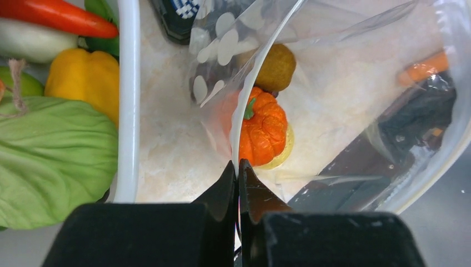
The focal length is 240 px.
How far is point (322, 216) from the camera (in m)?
0.03
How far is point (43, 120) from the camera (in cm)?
15.7
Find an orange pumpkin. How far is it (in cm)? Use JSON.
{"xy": [264, 123], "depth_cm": 21.4}
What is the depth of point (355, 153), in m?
0.41
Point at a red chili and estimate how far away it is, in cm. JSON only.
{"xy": [54, 14], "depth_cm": 20.4}
